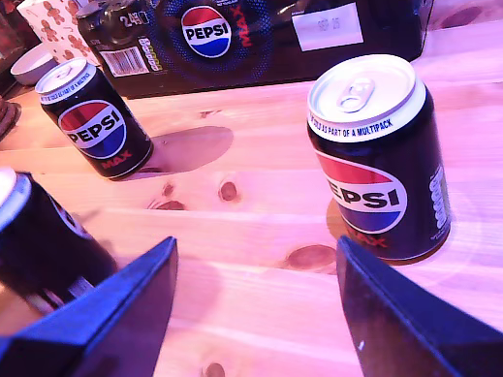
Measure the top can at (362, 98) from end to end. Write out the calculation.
True size ≈ 5.6 cm
Opposite edges: (308, 117), (420, 80)
Apparent size = sqrt((420 - 308)^2 + (117 - 80)^2) = 118 px
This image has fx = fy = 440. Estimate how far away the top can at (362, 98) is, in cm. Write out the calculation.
Distance = focal length * true size / apparent size = 440 * 5.6 / 118 = 20.9 cm
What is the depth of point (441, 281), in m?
0.25
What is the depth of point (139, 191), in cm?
43.1
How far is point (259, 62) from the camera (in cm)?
45.8
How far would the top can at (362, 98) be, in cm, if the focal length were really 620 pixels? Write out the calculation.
Distance = focal length * true size / apparent size = 620 * 5.6 / 118 = 29.4 cm
